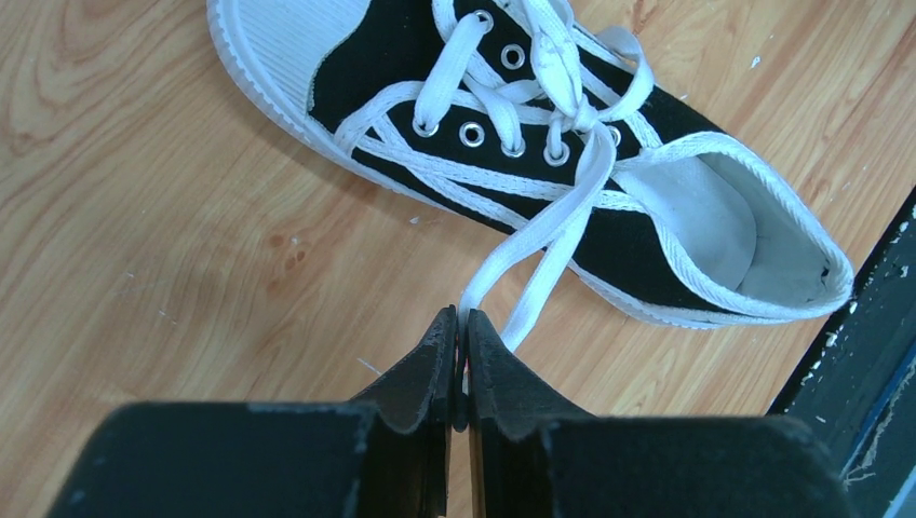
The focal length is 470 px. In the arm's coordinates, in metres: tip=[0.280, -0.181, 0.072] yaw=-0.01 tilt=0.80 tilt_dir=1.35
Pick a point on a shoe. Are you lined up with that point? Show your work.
Shoe: pixel (520, 128)
Going straight down, the gripper lands at: (431, 285)
Offset right in the picture ≈ 0.019 m
Offset up in the picture ≈ 0.061 m
Picture right, in the arm's axes = (cos(yaw), sin(yaw)) = (cos(-0.01), sin(-0.01)) = (1.000, -0.010)
Picture up, in the arm's axes = (-sin(yaw), cos(yaw)) = (0.010, 1.000)
Move = offset right · picture right + offset up · picture up = 0.019 · (1.000, -0.010) + 0.061 · (0.010, 1.000) = (0.020, 0.061) m
Goal = tip + move = (0.280, -0.181) + (0.020, 0.061) = (0.300, -0.120) m
Length of the move = √(0.020² + 0.061²) = 0.064 m
Lined up (within 0.02 m)? 0.064 ≥ 0.02, so no
